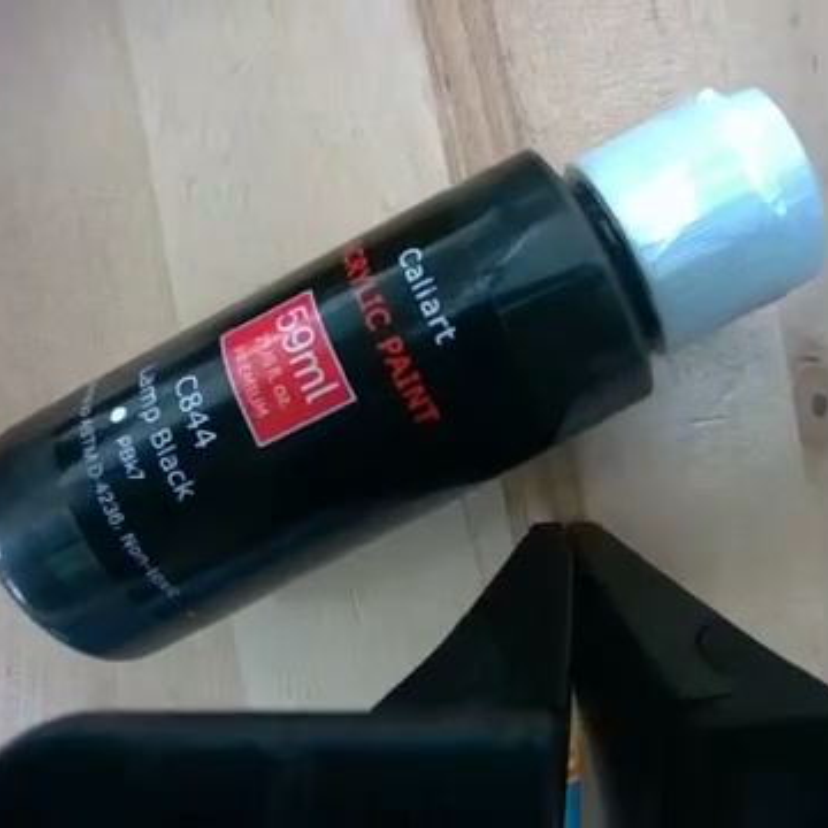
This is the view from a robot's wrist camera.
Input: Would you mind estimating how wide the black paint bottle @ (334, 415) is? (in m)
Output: 0.026 m
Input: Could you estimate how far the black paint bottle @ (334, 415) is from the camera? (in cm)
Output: 6.9 cm
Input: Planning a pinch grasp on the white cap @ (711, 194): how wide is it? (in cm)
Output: 2.0 cm
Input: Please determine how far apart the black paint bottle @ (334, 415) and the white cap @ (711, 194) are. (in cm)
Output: 4.3 cm
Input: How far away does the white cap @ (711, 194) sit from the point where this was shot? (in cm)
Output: 7.4 cm
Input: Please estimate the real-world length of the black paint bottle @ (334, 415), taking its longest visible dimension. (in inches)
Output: 3.5 in
